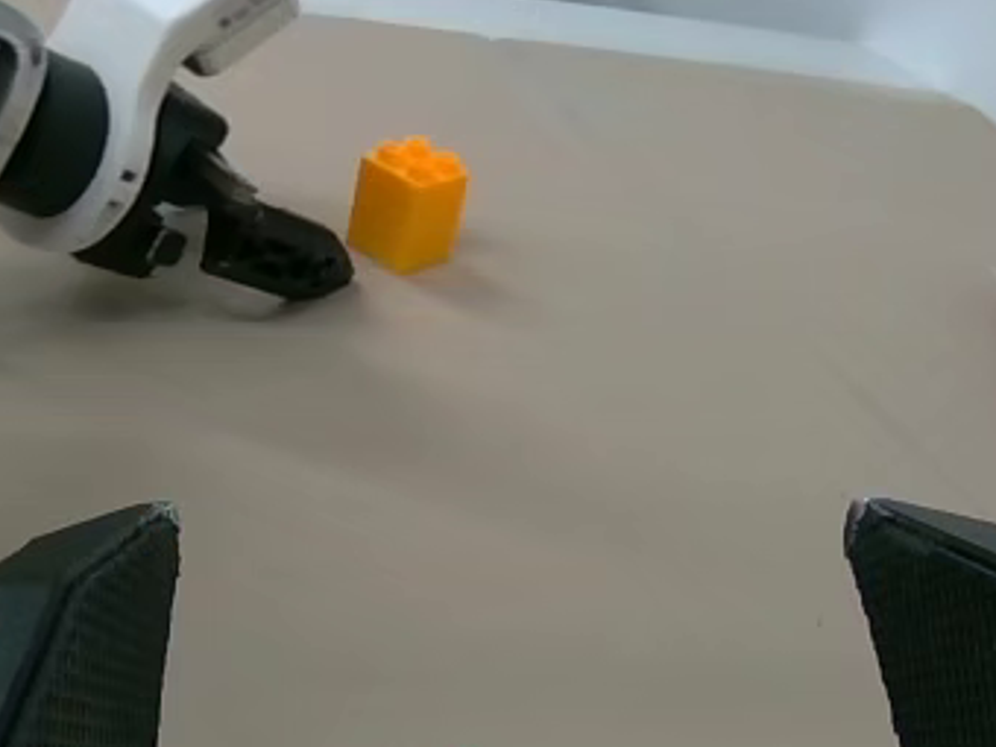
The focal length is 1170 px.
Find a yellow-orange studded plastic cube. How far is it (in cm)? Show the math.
Location: (408, 194)
Edges: (395, 271), (421, 139)
Span in pixels = √((421 − 395)² + (271 − 139)²) = 135 px
Physical span ≈ 4.9 cm
Distance from the camera = focal length × physical span / span in pixels = 1170 × 4.9 / 135 = 42.5 cm
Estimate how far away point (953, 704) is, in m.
0.086
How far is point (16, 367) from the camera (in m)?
0.334
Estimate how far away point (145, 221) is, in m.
0.348
